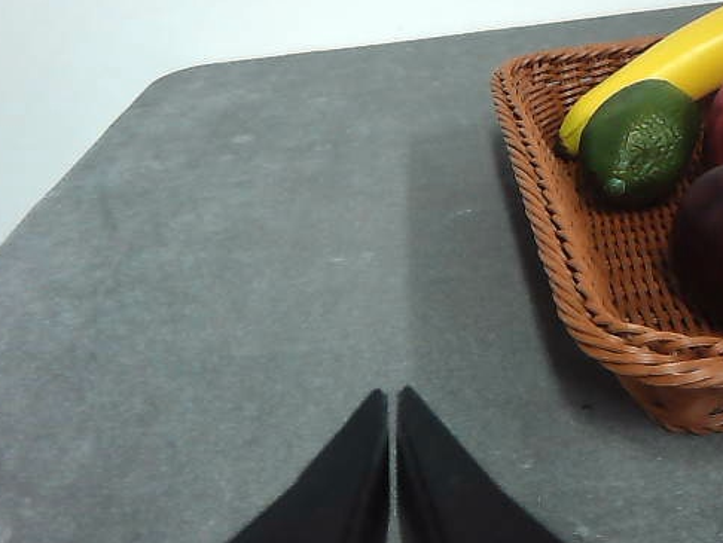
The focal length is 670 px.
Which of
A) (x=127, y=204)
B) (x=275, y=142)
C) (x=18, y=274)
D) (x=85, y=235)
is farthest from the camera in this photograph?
(x=275, y=142)

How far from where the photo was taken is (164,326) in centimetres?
35.2

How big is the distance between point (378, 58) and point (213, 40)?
17.8cm

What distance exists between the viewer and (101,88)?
74.2 centimetres

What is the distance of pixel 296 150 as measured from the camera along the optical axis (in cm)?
50.9

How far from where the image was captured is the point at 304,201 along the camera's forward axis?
0.439 m

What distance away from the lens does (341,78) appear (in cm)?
63.7

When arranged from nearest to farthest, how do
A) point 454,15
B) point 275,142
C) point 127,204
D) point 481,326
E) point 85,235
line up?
point 481,326, point 85,235, point 127,204, point 275,142, point 454,15

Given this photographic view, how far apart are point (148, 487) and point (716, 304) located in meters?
0.237

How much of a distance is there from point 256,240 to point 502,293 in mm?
156

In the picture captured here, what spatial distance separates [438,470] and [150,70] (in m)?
0.720

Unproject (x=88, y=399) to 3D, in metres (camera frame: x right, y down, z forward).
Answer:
(-0.123, 0.058, 0.315)

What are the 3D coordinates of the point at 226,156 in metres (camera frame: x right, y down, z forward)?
(-0.102, -0.087, 0.517)

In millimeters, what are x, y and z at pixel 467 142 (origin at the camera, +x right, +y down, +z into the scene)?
(76, -93, 478)

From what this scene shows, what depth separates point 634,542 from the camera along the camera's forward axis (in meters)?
0.218

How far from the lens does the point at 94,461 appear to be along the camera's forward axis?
284 mm

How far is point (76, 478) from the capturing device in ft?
0.914

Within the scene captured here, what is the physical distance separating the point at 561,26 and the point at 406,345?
0.488 meters

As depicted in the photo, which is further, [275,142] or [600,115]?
[275,142]

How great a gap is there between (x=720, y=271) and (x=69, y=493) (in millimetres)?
268

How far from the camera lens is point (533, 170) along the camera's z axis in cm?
30.6

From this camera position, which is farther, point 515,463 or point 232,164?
point 232,164

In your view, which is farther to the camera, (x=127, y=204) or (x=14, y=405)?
(x=127, y=204)
